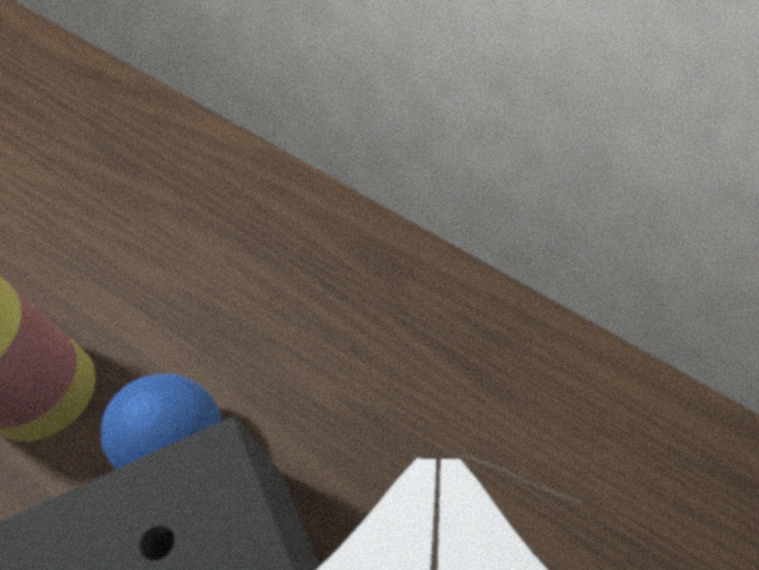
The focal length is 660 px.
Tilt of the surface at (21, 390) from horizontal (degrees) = 90
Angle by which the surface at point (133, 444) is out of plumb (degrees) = 55
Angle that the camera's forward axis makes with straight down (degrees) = 32
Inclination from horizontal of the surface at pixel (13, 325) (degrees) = 90
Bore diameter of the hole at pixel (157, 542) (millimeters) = 9
